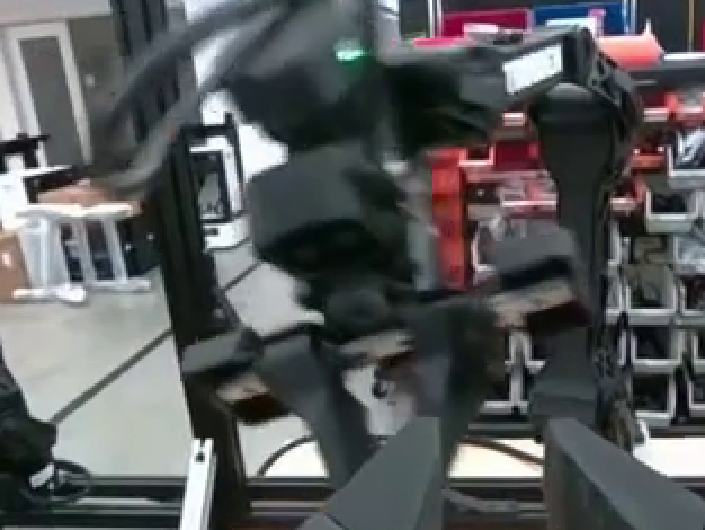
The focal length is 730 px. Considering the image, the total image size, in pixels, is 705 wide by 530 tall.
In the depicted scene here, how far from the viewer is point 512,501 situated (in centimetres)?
68.0

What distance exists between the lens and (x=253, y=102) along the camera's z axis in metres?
0.31

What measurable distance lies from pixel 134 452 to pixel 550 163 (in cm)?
242.1

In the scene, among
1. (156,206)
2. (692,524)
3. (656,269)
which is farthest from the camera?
(656,269)

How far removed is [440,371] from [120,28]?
47.2 centimetres

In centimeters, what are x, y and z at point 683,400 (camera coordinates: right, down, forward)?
(105.3, 42.8, 218.2)

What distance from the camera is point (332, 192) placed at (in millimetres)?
287

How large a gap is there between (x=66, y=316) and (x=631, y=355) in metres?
3.41

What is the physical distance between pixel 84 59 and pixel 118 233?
54.23 inches

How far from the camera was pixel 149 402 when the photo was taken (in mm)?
3114

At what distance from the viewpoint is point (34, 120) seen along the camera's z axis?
5.33m

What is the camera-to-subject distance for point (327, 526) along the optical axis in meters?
0.07

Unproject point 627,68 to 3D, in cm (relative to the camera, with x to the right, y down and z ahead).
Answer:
(77.5, -55.0, 201.0)

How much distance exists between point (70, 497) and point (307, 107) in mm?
660

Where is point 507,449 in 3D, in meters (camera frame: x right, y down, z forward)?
(0.179, 0.212, 0.804)

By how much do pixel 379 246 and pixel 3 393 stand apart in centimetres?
58.3

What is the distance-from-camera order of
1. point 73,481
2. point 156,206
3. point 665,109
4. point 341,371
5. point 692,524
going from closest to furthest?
point 692,524, point 341,371, point 156,206, point 73,481, point 665,109

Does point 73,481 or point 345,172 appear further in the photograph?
point 73,481

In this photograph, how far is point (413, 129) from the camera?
1.237 ft

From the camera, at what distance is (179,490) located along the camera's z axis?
0.79 metres

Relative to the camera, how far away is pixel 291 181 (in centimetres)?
29.1

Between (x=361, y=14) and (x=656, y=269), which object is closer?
(x=361, y=14)

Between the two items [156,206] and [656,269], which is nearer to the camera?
[156,206]
